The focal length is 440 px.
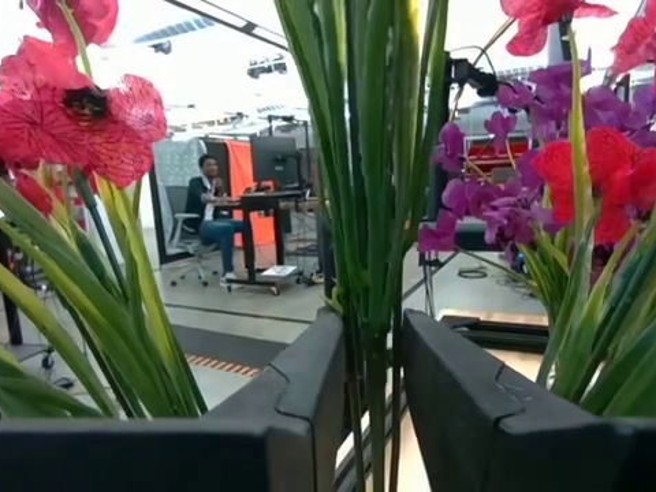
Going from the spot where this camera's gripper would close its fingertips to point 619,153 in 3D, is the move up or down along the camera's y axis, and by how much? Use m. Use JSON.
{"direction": "up", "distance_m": 0.049}

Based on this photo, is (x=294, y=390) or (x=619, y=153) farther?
(x=619, y=153)

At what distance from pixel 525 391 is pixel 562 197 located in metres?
0.100

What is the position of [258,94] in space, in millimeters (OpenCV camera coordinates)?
(-721, -1578, 4647)

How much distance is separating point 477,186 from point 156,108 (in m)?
0.175

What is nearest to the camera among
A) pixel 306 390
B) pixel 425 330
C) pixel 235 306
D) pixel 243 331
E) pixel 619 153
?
pixel 306 390

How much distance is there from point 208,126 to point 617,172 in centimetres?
505.1

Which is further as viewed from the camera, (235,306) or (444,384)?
(235,306)

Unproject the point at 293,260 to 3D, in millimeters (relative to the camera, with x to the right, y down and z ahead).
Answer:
(-370, 154, 4737)

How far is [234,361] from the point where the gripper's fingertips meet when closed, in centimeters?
280.6

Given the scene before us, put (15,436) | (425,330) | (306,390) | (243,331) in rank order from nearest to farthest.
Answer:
1. (15,436)
2. (306,390)
3. (425,330)
4. (243,331)

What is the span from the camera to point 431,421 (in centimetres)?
7.8

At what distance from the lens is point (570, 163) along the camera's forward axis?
14.0 centimetres

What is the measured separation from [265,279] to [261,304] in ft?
1.414

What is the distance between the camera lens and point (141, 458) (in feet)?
0.116

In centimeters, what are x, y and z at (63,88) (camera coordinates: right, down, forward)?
(-6.3, -3.8, 10.6)

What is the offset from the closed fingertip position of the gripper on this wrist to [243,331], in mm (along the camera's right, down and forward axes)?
(-632, 612, 3167)

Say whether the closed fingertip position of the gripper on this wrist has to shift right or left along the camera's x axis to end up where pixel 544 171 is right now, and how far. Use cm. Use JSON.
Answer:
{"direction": "right", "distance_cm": 6.0}

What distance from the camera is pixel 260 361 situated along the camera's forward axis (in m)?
2.733

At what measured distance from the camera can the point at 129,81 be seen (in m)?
0.113

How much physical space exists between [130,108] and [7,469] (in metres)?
0.097

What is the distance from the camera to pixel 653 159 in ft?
0.435

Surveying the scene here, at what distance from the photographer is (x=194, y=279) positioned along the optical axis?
501.2cm

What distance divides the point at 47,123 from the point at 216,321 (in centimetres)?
357.2

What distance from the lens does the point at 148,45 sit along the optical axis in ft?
15.372

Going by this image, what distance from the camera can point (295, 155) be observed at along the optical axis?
422.5cm

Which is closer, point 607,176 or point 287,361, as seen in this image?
point 287,361
